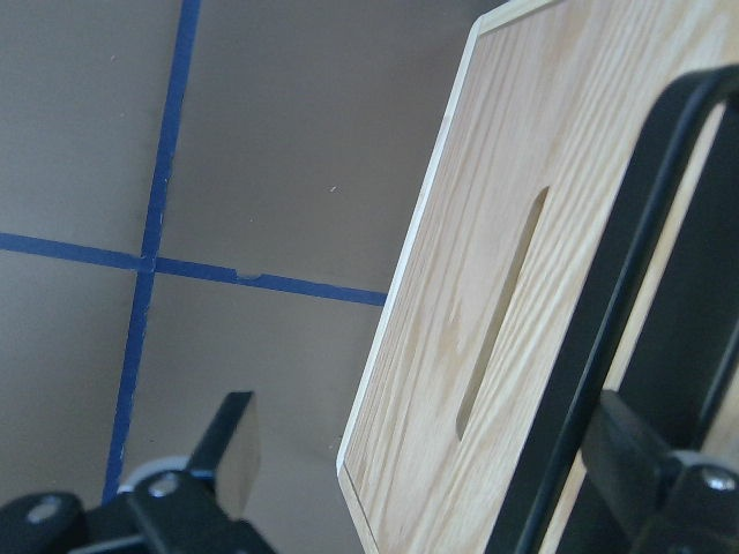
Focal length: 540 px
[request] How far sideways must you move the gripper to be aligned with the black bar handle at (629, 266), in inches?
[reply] 1.8 to the right
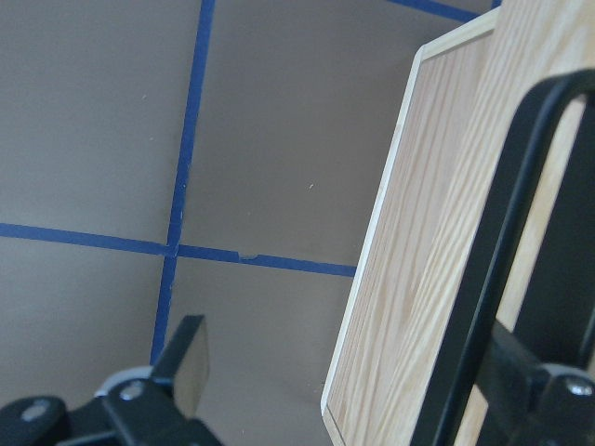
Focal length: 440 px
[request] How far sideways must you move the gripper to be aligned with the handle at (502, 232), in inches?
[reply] 1.7 to the right
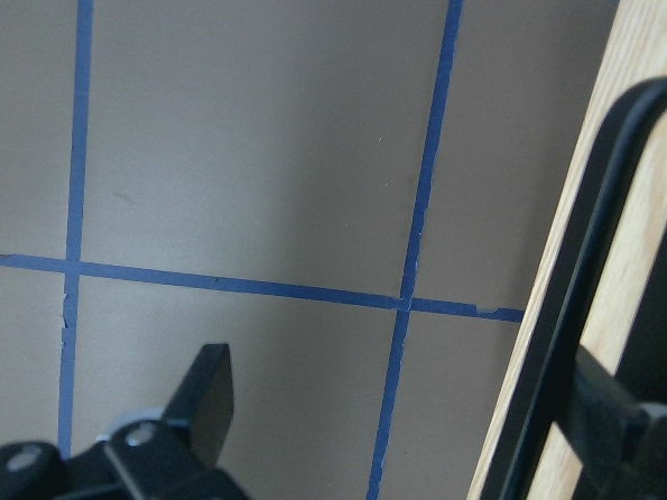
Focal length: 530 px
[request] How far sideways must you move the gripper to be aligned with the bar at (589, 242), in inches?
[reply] 1.8 to the right
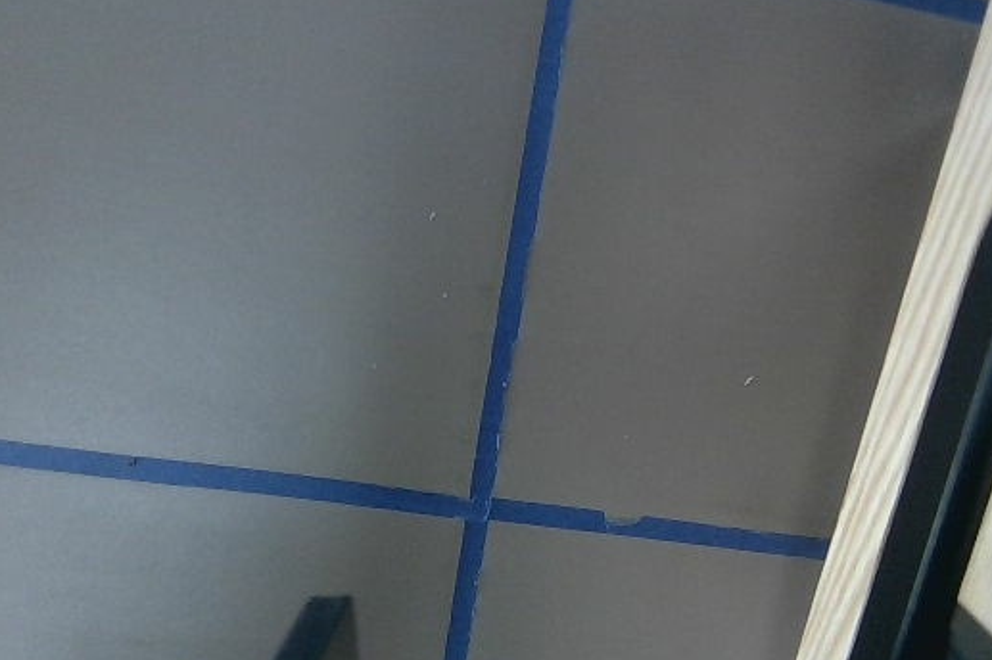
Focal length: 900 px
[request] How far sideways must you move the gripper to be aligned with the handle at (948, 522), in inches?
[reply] 1.7 to the right
